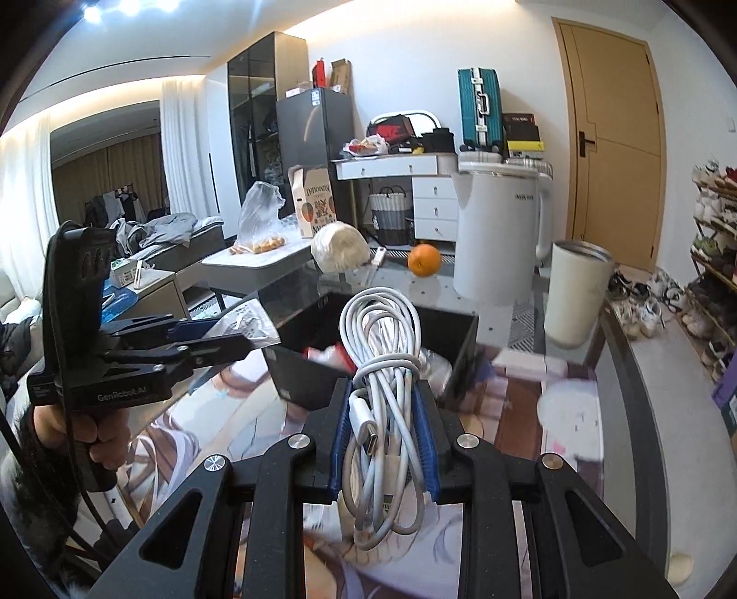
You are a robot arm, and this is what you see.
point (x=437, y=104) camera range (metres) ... 1.80
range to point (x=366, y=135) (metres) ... 2.10
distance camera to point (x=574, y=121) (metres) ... 1.39
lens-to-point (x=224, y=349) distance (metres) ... 0.16
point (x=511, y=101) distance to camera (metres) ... 1.54
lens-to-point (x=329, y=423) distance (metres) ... 0.09
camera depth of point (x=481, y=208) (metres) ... 0.38
